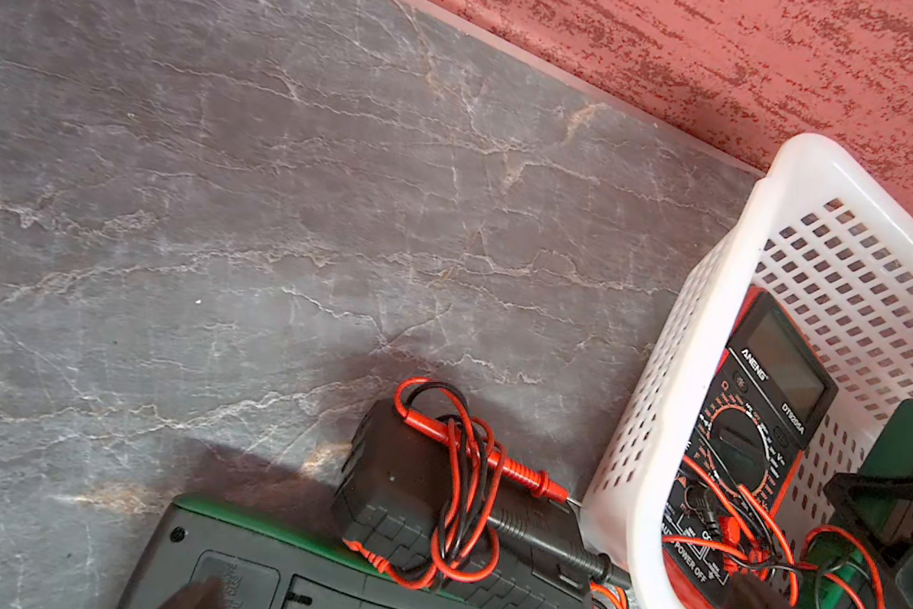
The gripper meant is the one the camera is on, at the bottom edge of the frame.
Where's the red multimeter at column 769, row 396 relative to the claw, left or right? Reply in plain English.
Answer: I'd say right.
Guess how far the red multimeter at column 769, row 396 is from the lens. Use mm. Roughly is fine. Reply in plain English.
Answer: About 312 mm.
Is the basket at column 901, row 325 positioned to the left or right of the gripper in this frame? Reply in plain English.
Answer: It's right for the basket at column 901, row 325.
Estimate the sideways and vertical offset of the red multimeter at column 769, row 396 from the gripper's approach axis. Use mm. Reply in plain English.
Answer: It's 181 mm right and 96 mm down.
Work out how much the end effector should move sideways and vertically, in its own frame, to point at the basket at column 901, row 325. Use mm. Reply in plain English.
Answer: It's 274 mm right and 67 mm down in the gripper's frame.
